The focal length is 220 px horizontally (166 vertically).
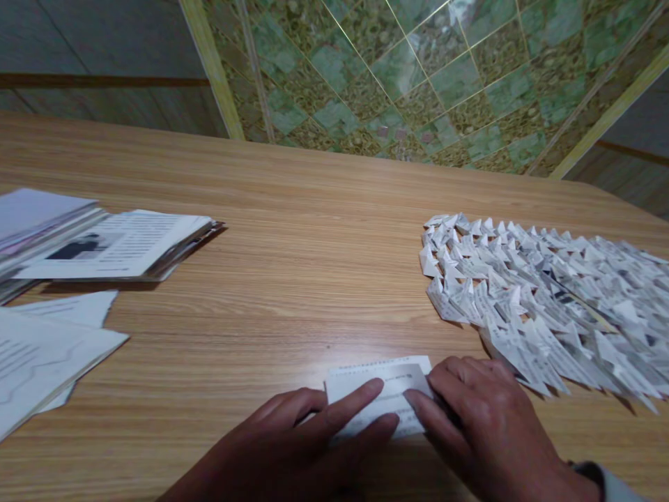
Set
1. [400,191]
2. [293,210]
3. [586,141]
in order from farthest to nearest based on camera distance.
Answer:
[586,141] → [400,191] → [293,210]

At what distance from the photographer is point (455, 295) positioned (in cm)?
27.6

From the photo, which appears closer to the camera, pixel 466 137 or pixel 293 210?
pixel 293 210

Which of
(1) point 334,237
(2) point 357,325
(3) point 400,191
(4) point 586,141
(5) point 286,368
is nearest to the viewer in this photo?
(5) point 286,368

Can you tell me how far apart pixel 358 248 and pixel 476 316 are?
0.22 m

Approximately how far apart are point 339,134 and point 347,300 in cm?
211.5

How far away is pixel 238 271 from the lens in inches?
13.53

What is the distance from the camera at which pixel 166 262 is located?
0.33m

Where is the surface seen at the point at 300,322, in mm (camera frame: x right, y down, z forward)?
(-37, 111, 271)

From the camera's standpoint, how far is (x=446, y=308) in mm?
253

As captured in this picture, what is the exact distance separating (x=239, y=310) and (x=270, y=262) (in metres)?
0.10

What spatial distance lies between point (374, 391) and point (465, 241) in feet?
1.10

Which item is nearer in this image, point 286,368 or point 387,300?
point 286,368

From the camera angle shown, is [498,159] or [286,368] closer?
[286,368]

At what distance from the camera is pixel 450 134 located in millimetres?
1667

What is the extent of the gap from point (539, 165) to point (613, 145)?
0.50 m

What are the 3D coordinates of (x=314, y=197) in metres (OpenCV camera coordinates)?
(-0.044, -0.168, 0.543)

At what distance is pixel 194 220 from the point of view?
37.6cm

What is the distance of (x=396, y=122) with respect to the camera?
1693 millimetres

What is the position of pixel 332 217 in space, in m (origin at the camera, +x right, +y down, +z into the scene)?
(-0.001, -0.092, 0.465)

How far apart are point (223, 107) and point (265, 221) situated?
2.09 m

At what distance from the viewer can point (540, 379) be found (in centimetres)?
18.4

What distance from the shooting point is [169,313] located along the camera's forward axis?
0.29 meters
